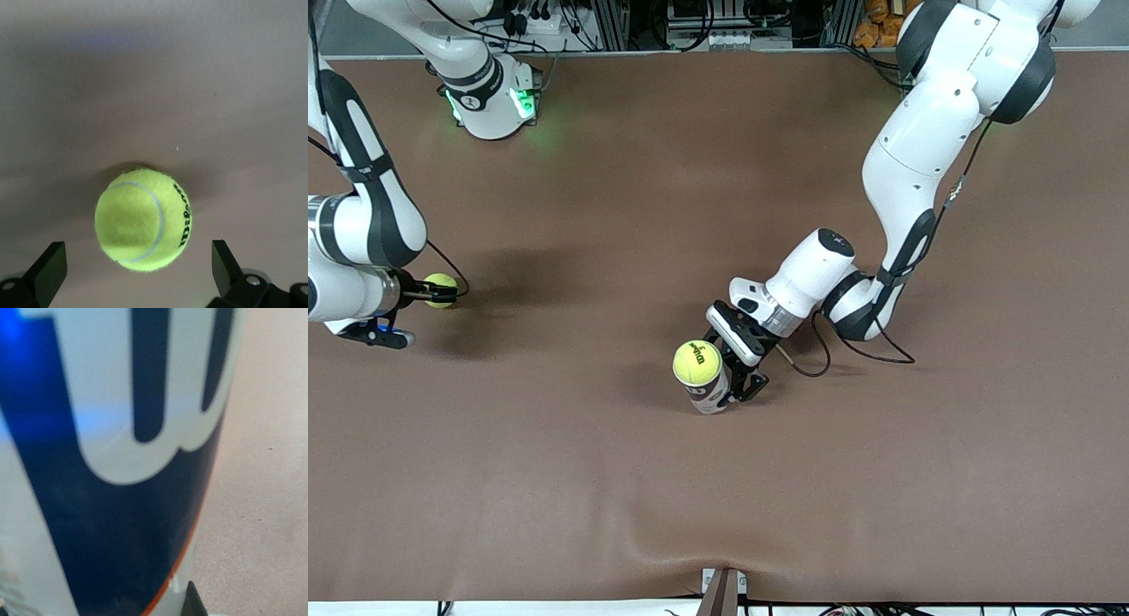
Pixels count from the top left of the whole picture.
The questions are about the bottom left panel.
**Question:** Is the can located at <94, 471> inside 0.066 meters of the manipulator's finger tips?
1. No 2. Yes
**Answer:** 1. No

